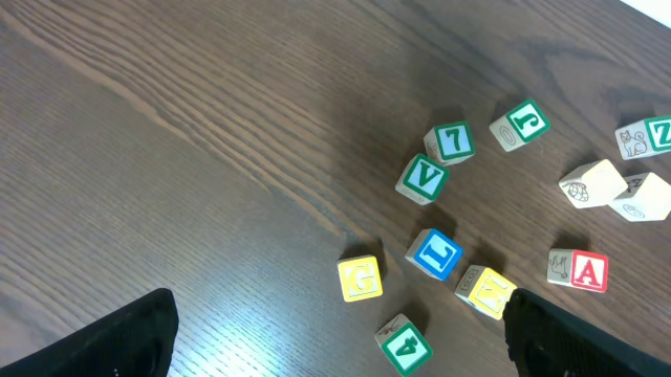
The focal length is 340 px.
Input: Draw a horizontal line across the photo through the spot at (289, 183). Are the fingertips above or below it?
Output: below
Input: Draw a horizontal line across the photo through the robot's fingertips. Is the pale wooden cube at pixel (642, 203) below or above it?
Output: above
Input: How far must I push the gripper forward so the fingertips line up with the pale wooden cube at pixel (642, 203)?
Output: 17.6 cm
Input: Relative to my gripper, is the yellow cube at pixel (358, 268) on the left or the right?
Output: right
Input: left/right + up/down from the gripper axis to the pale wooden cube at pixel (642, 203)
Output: right: 25.3 cm, down: 6.2 cm
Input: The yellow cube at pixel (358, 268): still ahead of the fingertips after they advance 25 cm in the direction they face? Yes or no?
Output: no
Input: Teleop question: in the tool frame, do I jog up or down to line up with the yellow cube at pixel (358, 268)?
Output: down
